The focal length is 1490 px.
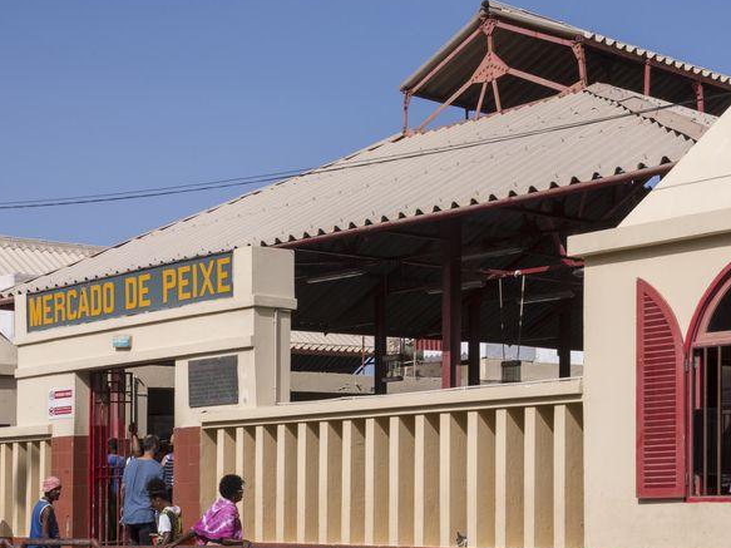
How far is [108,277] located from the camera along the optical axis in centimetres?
1807

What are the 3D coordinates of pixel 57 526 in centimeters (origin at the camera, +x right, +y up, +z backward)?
(-336, -275, -1617)

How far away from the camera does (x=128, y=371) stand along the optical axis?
62.8 ft

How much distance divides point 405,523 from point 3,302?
9062 mm

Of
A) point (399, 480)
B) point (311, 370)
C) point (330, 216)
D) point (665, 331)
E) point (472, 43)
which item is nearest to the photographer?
point (665, 331)

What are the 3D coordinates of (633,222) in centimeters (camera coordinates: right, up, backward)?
(220, 42, -1227)

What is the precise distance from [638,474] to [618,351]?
1020 mm

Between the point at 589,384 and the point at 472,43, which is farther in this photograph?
the point at 472,43

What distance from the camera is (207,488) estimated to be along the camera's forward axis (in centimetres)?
1603

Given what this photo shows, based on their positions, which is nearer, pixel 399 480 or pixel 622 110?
pixel 399 480

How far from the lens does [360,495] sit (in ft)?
47.4

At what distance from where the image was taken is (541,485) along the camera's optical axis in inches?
500

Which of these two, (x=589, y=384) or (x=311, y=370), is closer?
(x=589, y=384)

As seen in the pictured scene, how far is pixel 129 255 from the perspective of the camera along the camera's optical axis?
20372 mm

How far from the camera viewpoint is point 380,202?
16601 millimetres

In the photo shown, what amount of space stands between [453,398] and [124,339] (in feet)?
18.3

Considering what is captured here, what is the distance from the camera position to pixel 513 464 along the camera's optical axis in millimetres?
12935

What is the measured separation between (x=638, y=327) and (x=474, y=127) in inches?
337

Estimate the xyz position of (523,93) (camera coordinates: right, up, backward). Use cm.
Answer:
(230, 263, -2184)

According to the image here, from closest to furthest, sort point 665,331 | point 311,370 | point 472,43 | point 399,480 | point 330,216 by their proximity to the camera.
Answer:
1. point 665,331
2. point 399,480
3. point 330,216
4. point 472,43
5. point 311,370

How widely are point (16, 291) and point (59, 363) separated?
168cm

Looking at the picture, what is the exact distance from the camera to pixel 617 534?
1188cm

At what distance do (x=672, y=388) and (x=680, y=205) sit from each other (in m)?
1.54
